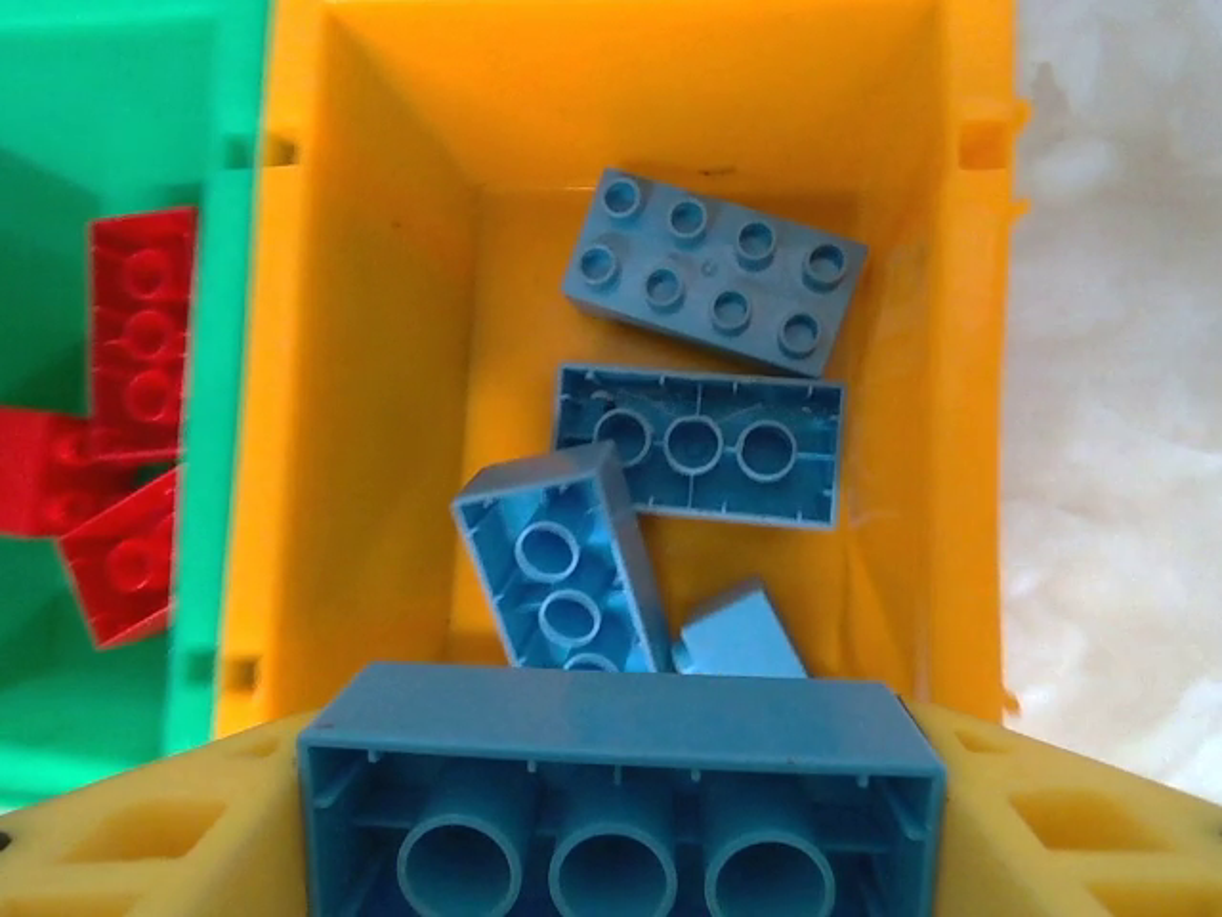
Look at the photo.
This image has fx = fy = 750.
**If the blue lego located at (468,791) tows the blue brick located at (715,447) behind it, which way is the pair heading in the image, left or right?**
Left

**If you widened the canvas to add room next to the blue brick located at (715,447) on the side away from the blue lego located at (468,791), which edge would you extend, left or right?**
Right

